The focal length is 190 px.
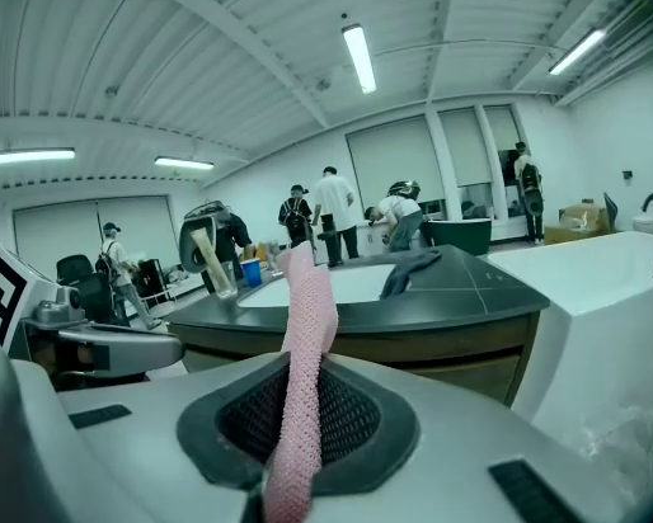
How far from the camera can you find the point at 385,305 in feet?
1.023

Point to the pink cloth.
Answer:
[304,354]

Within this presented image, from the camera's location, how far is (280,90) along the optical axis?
2085 mm

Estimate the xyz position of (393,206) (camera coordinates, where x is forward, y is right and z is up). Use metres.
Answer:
(2.427, 0.878, 0.713)

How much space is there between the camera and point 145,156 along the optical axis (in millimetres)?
2275

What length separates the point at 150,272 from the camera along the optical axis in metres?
2.882

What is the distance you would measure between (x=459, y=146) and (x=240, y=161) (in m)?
4.526

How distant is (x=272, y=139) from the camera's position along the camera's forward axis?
3.485 m

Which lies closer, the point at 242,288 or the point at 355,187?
the point at 242,288

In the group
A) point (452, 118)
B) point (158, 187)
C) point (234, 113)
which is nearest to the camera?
point (234, 113)

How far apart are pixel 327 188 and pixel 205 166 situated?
245.0 cm

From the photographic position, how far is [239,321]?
33.9 centimetres

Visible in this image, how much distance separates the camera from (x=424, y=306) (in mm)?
281

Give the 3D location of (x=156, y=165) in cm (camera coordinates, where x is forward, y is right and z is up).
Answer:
(273.1, -334.4, 194.5)

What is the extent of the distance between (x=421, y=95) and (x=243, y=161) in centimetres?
376.3

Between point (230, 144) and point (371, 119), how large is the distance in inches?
109.30

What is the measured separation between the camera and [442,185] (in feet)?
10.361

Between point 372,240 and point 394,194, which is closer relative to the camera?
point 394,194
